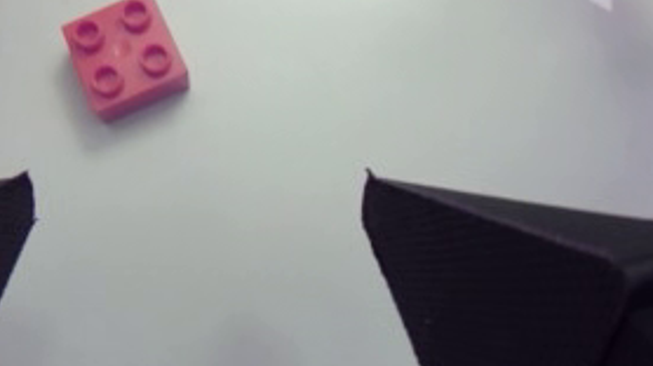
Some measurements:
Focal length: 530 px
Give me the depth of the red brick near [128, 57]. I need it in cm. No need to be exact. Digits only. 15
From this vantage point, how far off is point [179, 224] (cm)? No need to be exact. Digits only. 17
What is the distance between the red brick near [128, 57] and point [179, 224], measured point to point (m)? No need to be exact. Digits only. 0.06
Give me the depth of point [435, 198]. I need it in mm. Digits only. 89
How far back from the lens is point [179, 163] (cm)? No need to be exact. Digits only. 17
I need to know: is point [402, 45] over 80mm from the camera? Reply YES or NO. YES.
